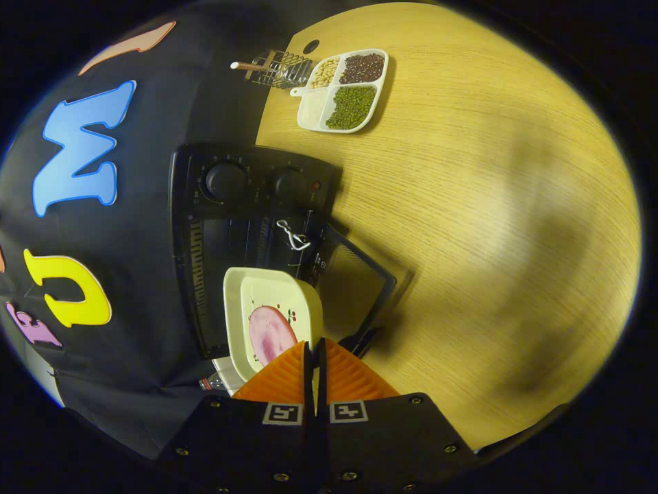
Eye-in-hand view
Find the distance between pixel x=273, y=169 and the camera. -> Pixel x=273, y=169 has a depth from the camera of 200 mm.
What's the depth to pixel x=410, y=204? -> The range from the camera to pixel x=410, y=204 is 197 mm.
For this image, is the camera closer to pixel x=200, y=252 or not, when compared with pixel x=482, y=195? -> no
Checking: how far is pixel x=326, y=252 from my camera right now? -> Judging by eye, pixel x=326, y=252 is 241 mm from the camera.
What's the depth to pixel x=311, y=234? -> Judging by eye, pixel x=311, y=234 is 252 mm from the camera.
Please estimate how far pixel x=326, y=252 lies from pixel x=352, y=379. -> Measured in 3D, the distance from pixel x=326, y=252 to pixel x=352, y=379 is 167 mm.
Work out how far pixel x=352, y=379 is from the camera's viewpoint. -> From the viewpoint of this photo, pixel x=352, y=379 is 89 mm away.
